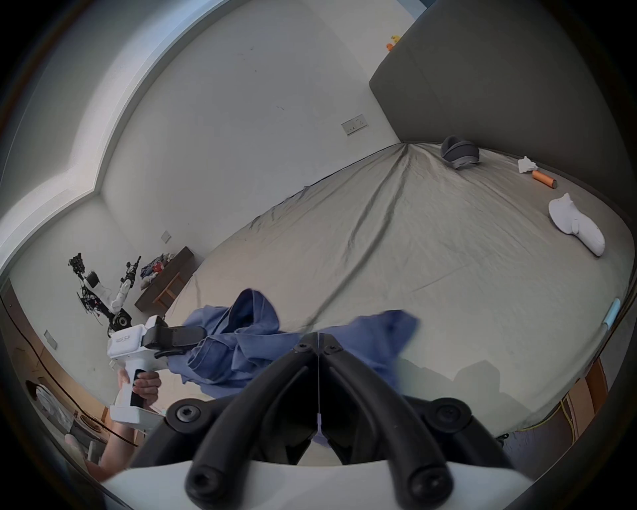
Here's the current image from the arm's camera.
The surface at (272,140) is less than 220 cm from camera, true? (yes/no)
Yes

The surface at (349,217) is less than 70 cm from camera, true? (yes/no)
Yes

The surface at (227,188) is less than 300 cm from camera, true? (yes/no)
Yes

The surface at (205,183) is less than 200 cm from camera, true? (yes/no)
Yes

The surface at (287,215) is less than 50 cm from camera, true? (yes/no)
No

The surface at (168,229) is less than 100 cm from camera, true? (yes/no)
No

